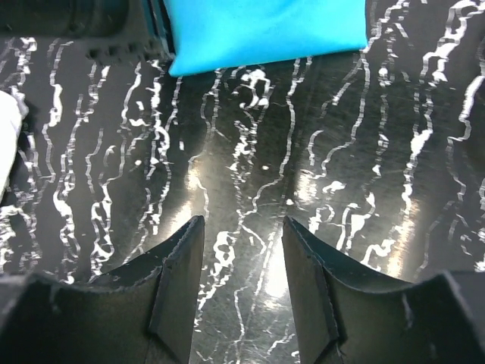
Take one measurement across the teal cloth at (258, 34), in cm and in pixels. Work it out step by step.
Physical span: about 19.5 cm
Endpoints: (173, 38), (365, 30)
Span in the image = sqrt((365 - 173)^2 + (38 - 30)^2) = 192 px
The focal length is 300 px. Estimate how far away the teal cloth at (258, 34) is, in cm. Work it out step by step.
Distance = focal length * physical span / span in the image = 300 * 19.5 / 192 = 30.5 cm
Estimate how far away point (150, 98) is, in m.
0.349
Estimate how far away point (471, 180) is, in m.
0.317
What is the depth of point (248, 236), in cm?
35.5
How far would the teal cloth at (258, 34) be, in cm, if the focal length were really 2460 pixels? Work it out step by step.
Distance = focal length * physical span / span in the image = 2460 * 19.5 / 192 = 249.8 cm
